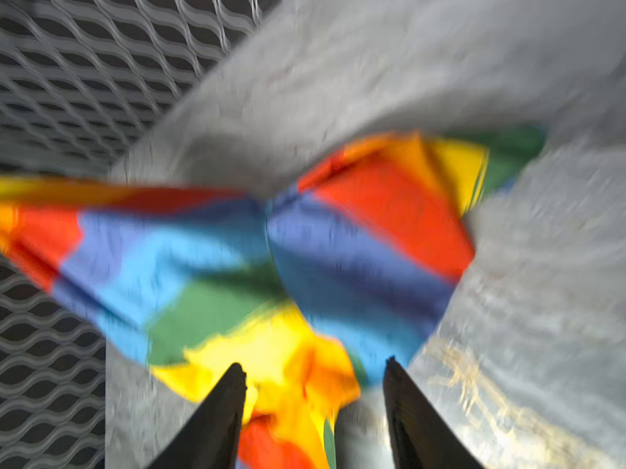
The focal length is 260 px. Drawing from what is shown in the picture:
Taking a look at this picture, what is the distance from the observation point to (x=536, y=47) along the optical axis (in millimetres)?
210

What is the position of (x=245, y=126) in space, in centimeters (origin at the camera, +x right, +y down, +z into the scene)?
(-10.7, -16.0, 41.2)

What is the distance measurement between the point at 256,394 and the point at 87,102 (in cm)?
64.9

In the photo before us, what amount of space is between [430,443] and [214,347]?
235 millimetres

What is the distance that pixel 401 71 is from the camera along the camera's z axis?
10.76 inches

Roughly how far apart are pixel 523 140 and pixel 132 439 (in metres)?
0.773

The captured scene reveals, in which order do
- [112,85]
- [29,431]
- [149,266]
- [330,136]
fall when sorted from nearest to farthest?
[149,266] → [330,136] → [112,85] → [29,431]

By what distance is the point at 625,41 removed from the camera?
18.2 cm

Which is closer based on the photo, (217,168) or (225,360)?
(225,360)

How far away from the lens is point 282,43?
0.378 m

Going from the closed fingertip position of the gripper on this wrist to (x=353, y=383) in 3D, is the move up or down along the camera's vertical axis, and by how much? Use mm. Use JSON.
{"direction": "down", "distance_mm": 79}

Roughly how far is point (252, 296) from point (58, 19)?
0.527m

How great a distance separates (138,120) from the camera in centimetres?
62.3

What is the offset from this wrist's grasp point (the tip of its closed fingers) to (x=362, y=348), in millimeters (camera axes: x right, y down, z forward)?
(43, 43, 131)

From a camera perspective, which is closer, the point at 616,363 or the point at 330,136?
the point at 616,363

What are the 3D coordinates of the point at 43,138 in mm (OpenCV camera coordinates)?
(-650, -218, 631)

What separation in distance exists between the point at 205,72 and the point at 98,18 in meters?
0.168

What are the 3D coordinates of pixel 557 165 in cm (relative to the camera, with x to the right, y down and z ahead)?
(18.7, -4.9, 19.9)

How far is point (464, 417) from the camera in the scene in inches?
8.80

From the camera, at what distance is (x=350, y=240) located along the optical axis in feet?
0.766

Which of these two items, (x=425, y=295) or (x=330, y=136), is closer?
(x=425, y=295)

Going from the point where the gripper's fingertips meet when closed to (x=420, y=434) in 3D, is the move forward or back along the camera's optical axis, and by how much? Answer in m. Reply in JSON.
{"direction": "back", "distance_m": 0.030}

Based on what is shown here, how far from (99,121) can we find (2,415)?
615mm

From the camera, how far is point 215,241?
0.237m

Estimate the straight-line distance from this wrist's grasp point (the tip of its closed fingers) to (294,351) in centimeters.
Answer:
15.7

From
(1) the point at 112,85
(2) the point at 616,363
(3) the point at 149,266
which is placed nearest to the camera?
(2) the point at 616,363

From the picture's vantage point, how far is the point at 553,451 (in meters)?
0.191
